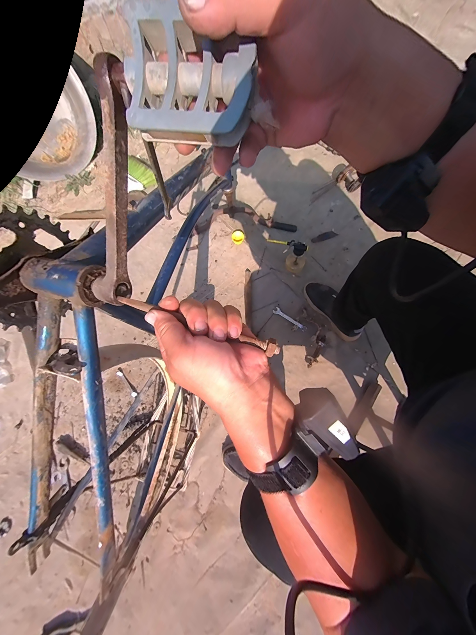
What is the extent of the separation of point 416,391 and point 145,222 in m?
0.550

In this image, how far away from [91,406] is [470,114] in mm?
436

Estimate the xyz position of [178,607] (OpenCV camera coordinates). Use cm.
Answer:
(-17.7, 85.7, 59.9)

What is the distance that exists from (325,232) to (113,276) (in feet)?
3.010

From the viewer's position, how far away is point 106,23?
1.016 meters

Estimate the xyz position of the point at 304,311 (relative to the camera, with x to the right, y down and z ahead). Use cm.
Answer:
(26.1, -2.5, 79.7)

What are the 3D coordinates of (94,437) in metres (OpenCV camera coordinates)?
(-0.176, 0.148, 0.248)

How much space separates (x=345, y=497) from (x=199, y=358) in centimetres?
18.9

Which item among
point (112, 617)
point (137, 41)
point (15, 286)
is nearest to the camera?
point (137, 41)

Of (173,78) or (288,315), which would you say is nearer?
(173,78)

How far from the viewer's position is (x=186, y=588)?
0.602 meters

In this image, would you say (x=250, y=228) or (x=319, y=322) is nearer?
(x=319, y=322)

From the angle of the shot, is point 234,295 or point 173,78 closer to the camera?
point 173,78

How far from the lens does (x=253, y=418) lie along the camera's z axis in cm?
17.9

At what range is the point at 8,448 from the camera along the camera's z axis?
0.719 metres

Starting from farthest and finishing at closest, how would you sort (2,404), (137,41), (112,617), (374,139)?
(2,404), (112,617), (374,139), (137,41)

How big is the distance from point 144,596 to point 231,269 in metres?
1.116

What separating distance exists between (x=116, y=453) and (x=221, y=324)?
540mm

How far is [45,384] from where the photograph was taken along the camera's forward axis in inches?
9.85

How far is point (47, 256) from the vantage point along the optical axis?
225mm

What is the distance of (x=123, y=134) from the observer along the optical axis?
0.535 feet

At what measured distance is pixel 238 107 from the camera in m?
0.132

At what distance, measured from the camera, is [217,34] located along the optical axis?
0.112m
